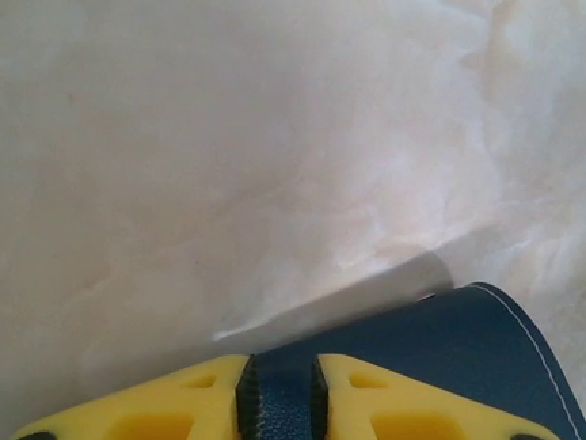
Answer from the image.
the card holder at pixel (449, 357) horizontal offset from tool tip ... right: 3.4 cm
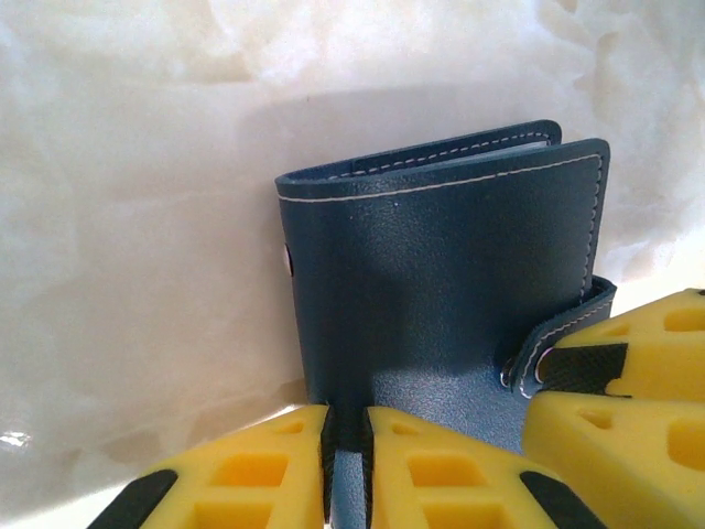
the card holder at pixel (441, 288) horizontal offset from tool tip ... right: 1.8 cm
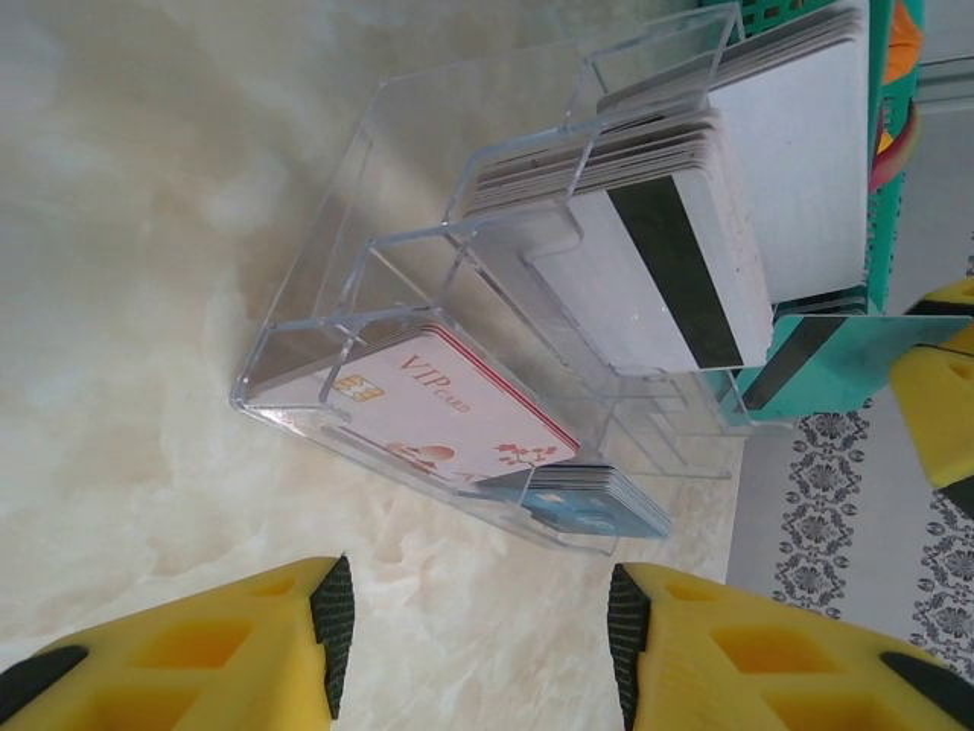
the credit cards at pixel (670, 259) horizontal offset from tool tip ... right: 4.2 cm
